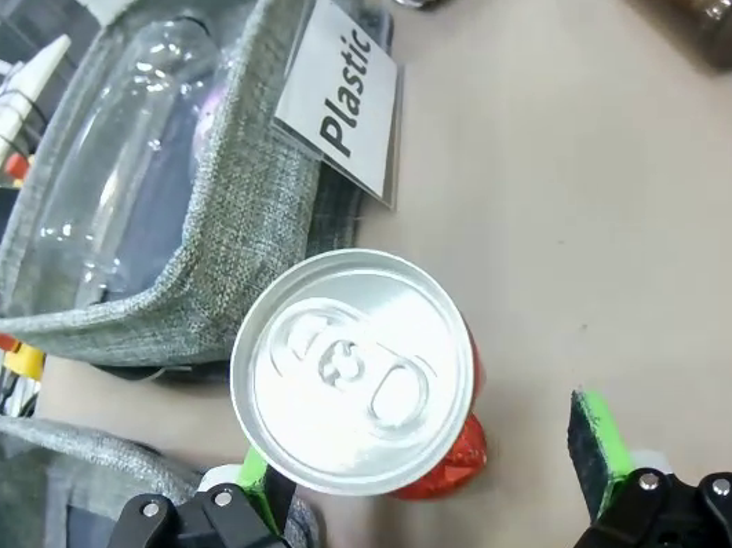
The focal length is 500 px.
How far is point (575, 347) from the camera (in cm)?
20.6
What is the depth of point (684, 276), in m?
0.202
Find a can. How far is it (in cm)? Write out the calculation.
Pixel: (357, 366)
Opposite edges: (267, 461), (441, 288)
Span in the image = √((441 − 267)² + (461 − 288)²) = 245 px
Actual span ≈ 5.1 cm
Distance from the camera = focal length × actual span ÷ span in the image = 500 × 5.1 ÷ 245 = 10.4 cm
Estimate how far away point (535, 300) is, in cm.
22.0
